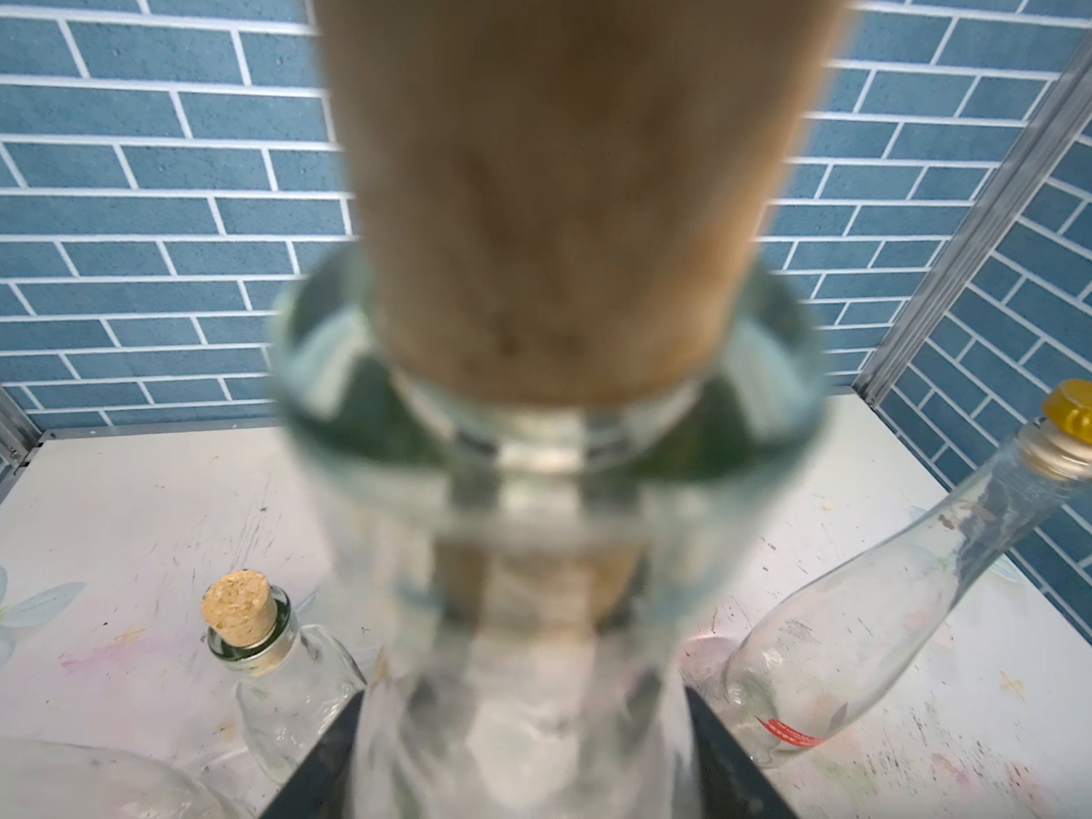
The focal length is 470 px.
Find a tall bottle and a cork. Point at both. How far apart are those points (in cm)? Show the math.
Tall bottle: pixel (829, 649), depth: about 27.7 cm
Cork: pixel (239, 605), depth: about 17.8 cm
Offset in the image plane: about 29.1 cm
Depth offset = 27.7 - 17.8 = 9.9 cm
Total distance = sqrt(offset in the image plane^2 + depth offset^2) = sqrt(29.1^2 + 9.9^2) = 30.7 cm
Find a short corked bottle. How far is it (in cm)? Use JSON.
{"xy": [301, 679], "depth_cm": 20.8}
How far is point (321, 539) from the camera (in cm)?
49.7
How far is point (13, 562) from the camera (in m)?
0.460
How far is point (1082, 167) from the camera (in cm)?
49.0
